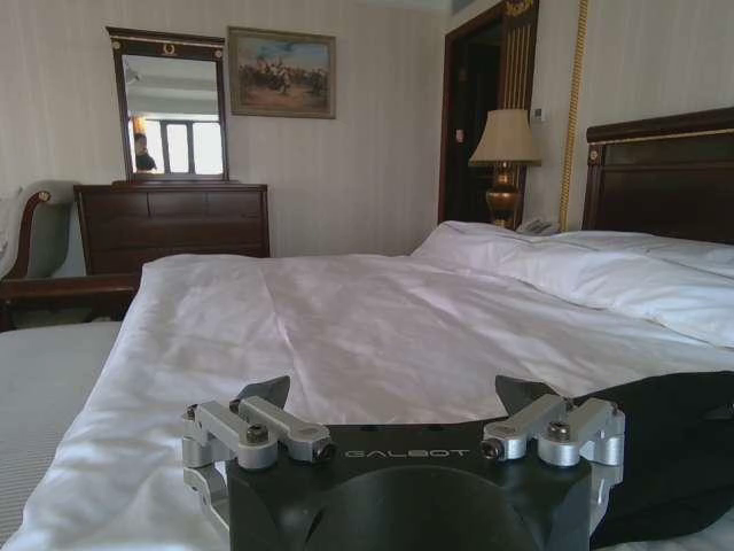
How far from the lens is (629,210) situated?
2.20m

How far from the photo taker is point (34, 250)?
2.54 metres

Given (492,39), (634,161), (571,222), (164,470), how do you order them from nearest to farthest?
(164,470), (634,161), (571,222), (492,39)

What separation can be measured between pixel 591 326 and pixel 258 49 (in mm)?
3219

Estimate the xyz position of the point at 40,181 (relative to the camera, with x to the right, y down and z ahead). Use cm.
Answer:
(-183.0, -55.6, 249.4)

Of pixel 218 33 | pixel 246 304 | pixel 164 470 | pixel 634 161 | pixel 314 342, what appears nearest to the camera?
pixel 164 470

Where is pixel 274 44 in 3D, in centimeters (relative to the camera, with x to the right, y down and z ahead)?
(-70.7, -175.9, 333.4)

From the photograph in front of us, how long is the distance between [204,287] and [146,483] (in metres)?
0.83

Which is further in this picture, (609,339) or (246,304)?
(246,304)

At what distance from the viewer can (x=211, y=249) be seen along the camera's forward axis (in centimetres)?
304.2

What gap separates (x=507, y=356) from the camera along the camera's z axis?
2.675 ft

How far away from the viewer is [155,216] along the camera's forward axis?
2.89 metres

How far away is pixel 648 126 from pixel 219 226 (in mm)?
2497

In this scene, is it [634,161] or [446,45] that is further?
[446,45]

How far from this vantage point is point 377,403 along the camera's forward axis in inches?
24.68

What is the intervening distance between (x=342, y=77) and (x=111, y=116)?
1695 mm

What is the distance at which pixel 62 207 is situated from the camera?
2.76 meters

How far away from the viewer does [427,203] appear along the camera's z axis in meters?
4.04

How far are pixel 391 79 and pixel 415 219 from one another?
1.18 metres

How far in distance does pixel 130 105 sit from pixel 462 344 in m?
3.18

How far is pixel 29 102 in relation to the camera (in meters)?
2.93

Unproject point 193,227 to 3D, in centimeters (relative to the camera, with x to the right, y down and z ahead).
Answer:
(-116.6, -35.7, 298.1)

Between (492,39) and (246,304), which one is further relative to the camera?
(492,39)
